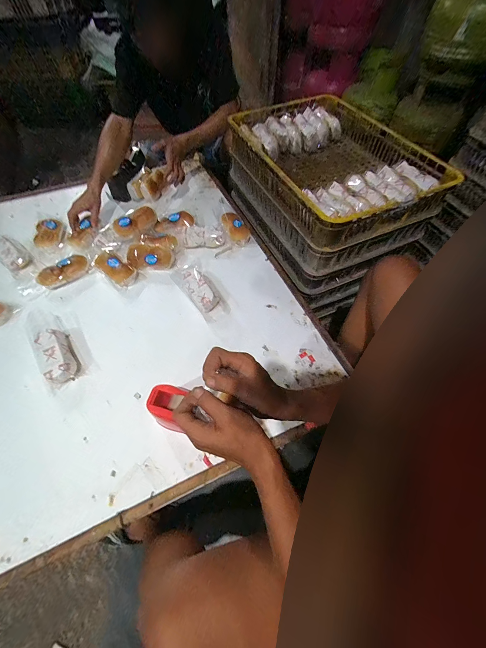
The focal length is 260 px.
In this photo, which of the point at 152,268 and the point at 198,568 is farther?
the point at 152,268

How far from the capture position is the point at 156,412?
51.0 cm

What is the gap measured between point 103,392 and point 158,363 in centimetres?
14.1

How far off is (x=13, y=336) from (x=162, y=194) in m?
0.71

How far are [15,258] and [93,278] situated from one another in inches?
10.11

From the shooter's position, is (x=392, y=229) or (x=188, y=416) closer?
(x=188, y=416)

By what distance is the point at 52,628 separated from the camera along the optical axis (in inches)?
24.02

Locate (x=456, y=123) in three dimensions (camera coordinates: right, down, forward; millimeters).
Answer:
(662, -622, 806)

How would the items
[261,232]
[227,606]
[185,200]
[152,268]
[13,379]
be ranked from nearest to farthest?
[227,606] → [13,379] → [152,268] → [261,232] → [185,200]

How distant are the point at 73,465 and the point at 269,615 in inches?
18.40

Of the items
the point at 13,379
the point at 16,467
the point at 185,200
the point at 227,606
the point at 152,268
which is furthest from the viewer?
the point at 185,200

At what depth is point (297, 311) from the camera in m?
0.73

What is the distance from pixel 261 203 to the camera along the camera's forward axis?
2.759 feet

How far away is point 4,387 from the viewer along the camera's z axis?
621 millimetres

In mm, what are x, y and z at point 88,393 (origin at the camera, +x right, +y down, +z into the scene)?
(-368, 165, 618)

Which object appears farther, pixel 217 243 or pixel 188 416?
pixel 217 243

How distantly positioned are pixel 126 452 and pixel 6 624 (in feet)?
1.71

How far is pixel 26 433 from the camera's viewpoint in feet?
1.90

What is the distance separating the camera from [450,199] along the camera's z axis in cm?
81.5

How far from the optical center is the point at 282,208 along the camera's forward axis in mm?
729

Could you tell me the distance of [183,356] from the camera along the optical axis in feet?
2.21

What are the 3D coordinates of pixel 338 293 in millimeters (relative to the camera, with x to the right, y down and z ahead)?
(327, -104, 887)

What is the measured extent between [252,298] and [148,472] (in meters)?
0.49
